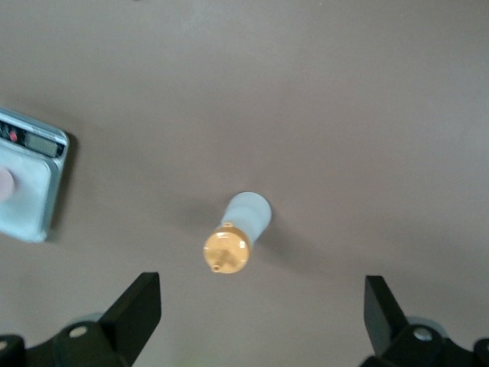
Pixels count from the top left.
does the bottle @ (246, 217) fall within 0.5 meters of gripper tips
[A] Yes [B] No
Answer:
A
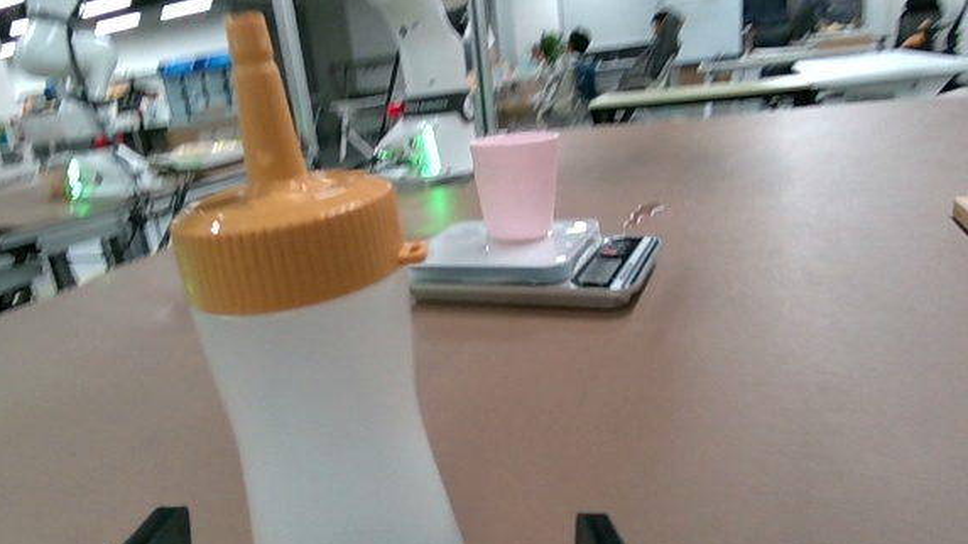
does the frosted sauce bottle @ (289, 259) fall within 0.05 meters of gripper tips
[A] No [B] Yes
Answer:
A
